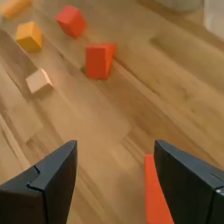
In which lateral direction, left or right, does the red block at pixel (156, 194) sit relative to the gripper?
Right
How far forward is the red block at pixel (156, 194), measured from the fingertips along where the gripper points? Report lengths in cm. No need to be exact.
About 6 cm
